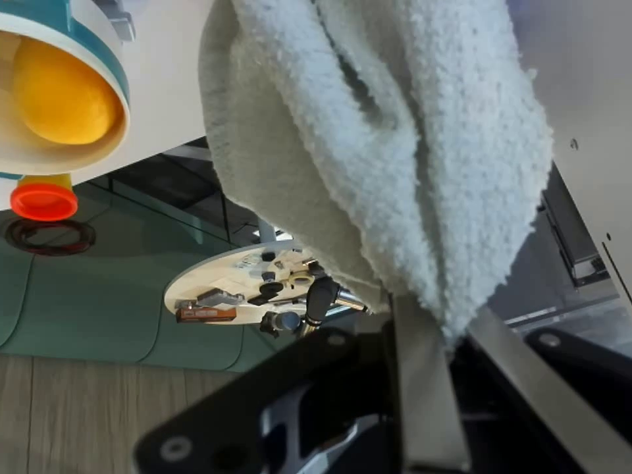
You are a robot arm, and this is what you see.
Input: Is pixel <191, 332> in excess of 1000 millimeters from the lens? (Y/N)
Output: Y.
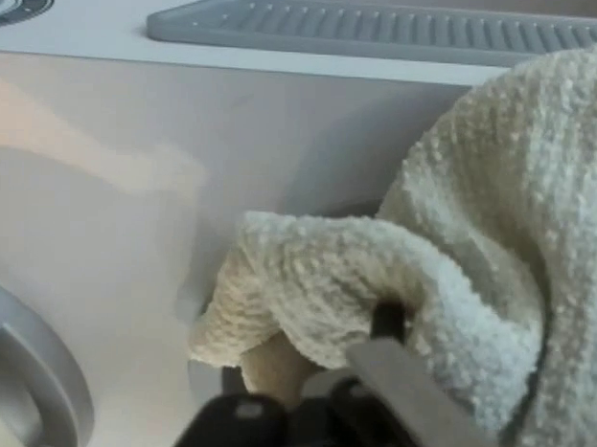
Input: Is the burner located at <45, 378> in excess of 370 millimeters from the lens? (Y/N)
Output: N.
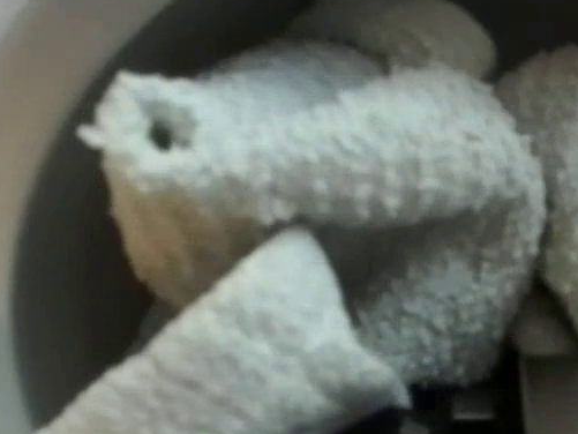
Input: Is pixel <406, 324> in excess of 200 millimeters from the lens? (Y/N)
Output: N.
